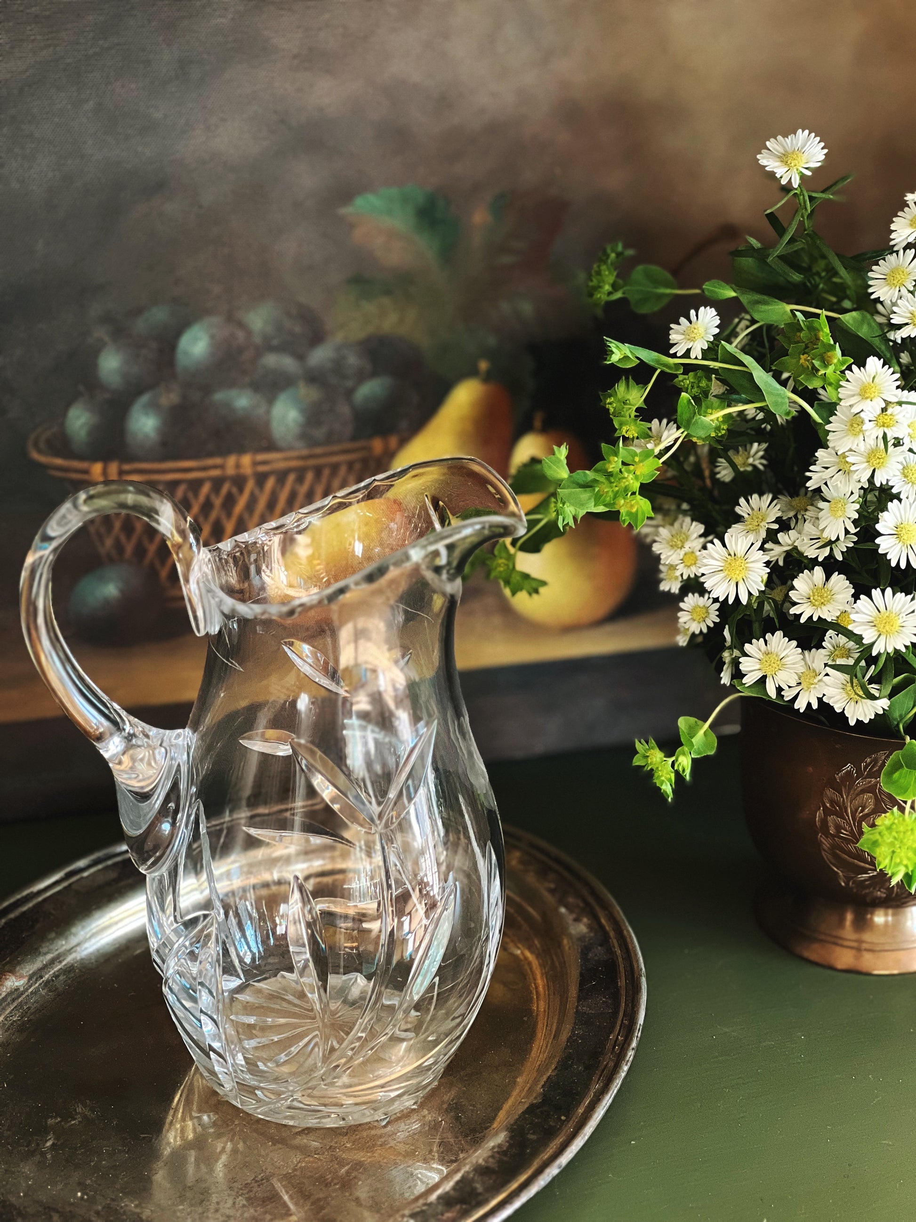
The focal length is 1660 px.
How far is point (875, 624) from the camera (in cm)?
57.5
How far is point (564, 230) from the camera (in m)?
0.737
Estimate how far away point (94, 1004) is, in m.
0.636
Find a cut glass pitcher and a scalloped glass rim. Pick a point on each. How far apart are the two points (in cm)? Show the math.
Cut glass pitcher: at (310, 791), depth ≈ 55.3 cm
Scalloped glass rim: at (373, 571), depth ≈ 52.8 cm
Difference across the image ≈ 7.6 cm
Depth difference = 55.3 - 52.8 = 2.5 cm
Distance = √(difference across the image² + depth difference²) = √(7.6² + 2.5²) = 8.0 cm
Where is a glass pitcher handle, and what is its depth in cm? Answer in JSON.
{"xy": [64, 671], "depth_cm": 55.5}
